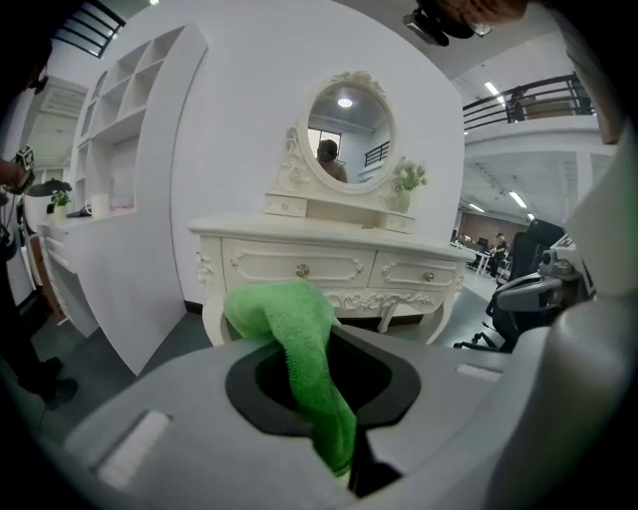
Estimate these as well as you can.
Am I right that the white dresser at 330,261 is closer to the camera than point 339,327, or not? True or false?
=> false
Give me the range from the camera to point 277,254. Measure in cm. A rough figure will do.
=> approximately 34 centimeters
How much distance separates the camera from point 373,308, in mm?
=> approximately 464 millimeters
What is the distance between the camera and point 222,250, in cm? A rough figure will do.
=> approximately 33 centimeters
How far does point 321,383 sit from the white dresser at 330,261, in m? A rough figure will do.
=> approximately 0.32 meters
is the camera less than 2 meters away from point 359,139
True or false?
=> true
